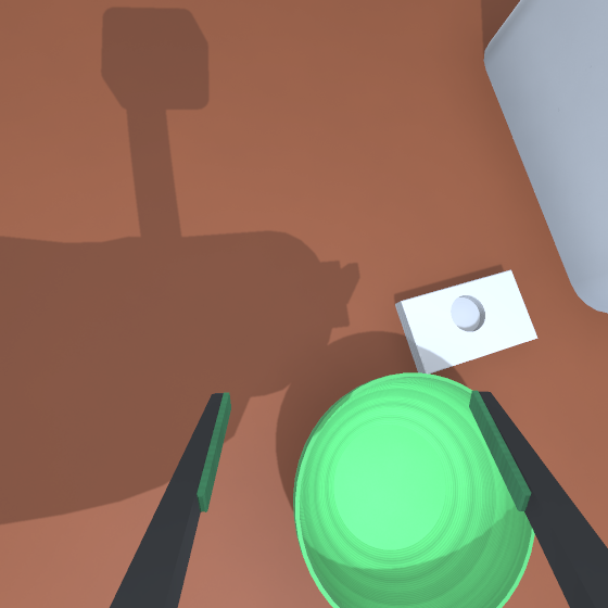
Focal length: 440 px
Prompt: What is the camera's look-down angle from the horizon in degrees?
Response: About 74°.

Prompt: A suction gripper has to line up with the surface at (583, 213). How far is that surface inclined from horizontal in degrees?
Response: About 90°.

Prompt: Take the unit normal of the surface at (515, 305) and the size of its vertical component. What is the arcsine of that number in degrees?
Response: About 90°.

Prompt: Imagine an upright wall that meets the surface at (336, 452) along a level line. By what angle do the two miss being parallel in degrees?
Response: About 59°.

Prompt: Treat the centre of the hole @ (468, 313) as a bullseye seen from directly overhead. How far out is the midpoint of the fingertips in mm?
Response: About 96 mm.

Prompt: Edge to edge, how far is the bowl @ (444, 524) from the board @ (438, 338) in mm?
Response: About 12 mm.

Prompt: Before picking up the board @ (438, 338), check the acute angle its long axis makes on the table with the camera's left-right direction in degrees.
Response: About 17°.

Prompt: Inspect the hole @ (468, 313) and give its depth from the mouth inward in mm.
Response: About 5 mm.

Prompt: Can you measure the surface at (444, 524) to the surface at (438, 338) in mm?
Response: About 86 mm.

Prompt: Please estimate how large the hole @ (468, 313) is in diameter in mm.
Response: About 19 mm.

